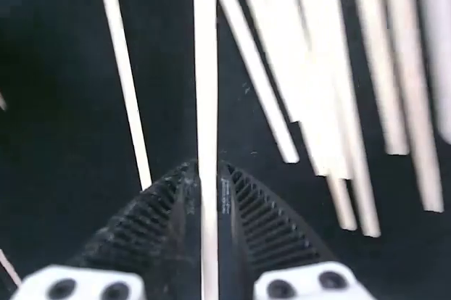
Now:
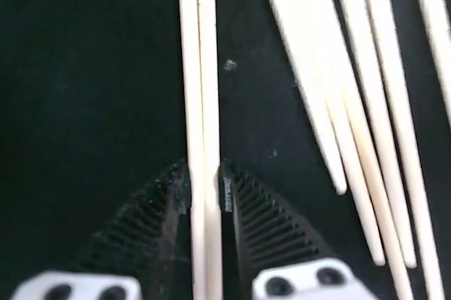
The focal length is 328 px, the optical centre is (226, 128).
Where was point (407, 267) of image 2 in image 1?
[344, 177]
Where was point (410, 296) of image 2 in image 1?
[348, 200]
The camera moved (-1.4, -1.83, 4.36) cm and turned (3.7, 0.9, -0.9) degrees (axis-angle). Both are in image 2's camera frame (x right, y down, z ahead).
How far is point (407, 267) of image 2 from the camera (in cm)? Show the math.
Same point in image 1: (344, 177)
Lens distortion: small
With the camera's turn undone = (344, 177) rotated by (-3.7, -0.9, 0.9) degrees = (339, 200)
Disparity in x = 339 - 407 = -68 px
Pixels from centre = 339 - 226 = 113 px
Depth = (focal length * move right - pixels from centre * move ahead) / disparity = (328 * (-1.4) - 113 * 4.36) / (-68) = (-459.2 - 492.68) / (-68) = -951.88 / (-68) = 14.0 cm
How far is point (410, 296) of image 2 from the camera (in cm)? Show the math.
Same point in image 1: (348, 200)
Lens distortion: small
With the camera's turn undone = (348, 200) rotated by (-3.7, -0.9, 0.9) degrees = (343, 224)
Disparity in y = 224 - 296 = -72 px
Pixels from centre = 224 - 128 = 96 px
Depth = (focal length * move down - pixels from centre * move ahead) / disparity = (328 * (-1.83) - 96 * 4.36) / (-72) = (-600.24 - 418.56) / (-72) = -1018.8 / (-72) = 14.1 cm
